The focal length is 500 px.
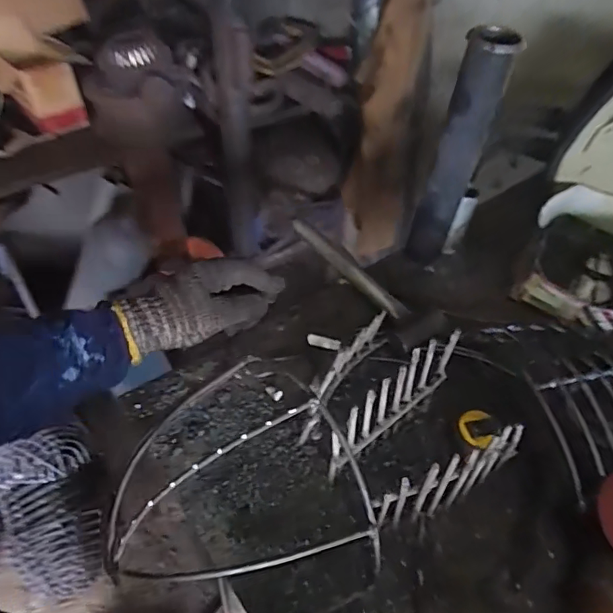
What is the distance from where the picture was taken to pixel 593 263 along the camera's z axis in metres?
0.70

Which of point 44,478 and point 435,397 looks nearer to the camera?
point 435,397

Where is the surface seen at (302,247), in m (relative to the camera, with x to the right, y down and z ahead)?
(-0.013, -0.178, 1.521)

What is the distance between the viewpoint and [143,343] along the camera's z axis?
0.47m

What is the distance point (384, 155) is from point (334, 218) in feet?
0.99

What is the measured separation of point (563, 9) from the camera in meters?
0.86

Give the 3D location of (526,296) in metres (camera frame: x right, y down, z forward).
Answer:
(0.278, -0.013, 0.633)

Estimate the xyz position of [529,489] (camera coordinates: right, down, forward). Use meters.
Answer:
(0.220, 0.180, 0.494)

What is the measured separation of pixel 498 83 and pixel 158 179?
1.10m

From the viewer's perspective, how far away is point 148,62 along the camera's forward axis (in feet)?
3.52

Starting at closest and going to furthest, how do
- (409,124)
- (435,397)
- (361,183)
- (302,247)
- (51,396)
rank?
(51,396)
(435,397)
(409,124)
(361,183)
(302,247)

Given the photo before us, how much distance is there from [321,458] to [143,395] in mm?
196

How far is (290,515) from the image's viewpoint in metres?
0.45

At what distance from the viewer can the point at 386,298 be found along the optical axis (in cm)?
60.0

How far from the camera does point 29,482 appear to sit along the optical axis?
3.903ft

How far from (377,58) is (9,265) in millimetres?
1266

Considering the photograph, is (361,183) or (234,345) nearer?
(234,345)

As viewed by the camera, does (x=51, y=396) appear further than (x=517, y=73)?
No

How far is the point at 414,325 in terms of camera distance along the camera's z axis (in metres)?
0.58

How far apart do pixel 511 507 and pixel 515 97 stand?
0.78 m

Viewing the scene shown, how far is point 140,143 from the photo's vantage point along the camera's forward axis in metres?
1.18

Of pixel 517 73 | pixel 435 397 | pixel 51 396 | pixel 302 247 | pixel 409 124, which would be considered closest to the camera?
pixel 51 396

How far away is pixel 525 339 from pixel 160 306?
0.43m
